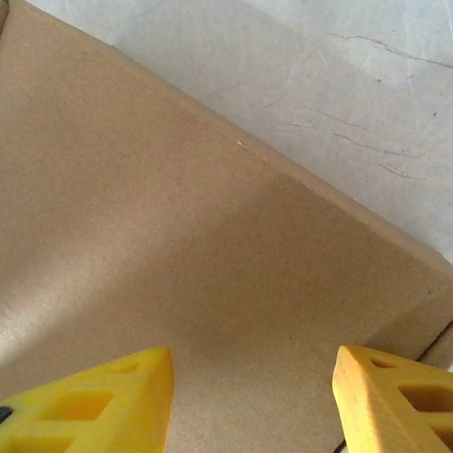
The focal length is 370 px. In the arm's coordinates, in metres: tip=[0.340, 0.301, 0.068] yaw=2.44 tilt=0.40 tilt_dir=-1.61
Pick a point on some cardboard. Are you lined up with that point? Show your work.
Cardboard: at (124, 222)
Where the gripper would land: (267, 342)
Gap right in the picture: about -0.044 m
Gap up in the picture: about 0.035 m
Picture right, in the arm's axes = (cos(yaw), sin(yaw)) = (cos(2.44), sin(2.44)) = (-0.764, 0.645)
Picture up, in the arm's axes = (-sin(yaw), cos(yaw)) = (-0.645, -0.764)
Move = gap right * picture right + gap up * picture up = -0.044 * (-0.764, 0.645) + 0.035 * (-0.645, -0.764) = (0.011, -0.055) m
Target = tip + move = (0.340, 0.301) + (0.011, -0.055) = (0.351, 0.246) m
Length of the move = sqrt(0.011^2 + (-0.055)^2) = 0.056 m
Lined up (within 0.02 m)? 0.056 >= 0.02, so no
